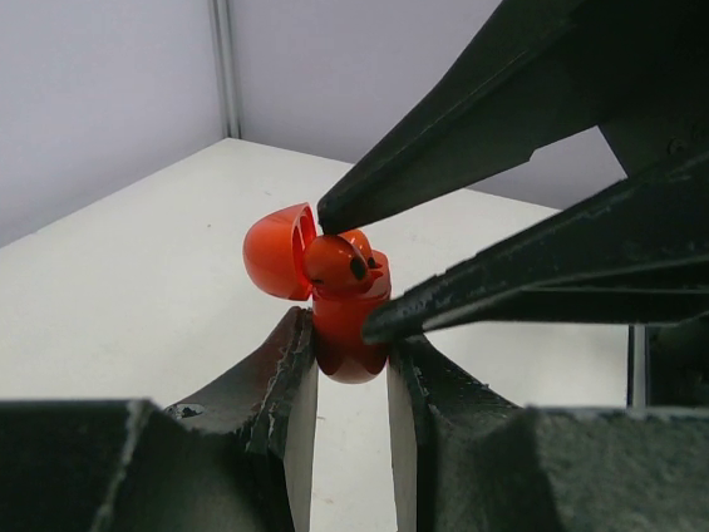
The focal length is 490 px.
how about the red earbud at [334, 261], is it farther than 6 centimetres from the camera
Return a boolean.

true

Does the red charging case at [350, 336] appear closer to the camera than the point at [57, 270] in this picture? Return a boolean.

true

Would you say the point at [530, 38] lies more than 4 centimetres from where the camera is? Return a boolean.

true

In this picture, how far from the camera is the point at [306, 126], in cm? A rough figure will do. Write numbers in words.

eighty-nine centimetres

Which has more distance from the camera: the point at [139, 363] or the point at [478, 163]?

the point at [139, 363]

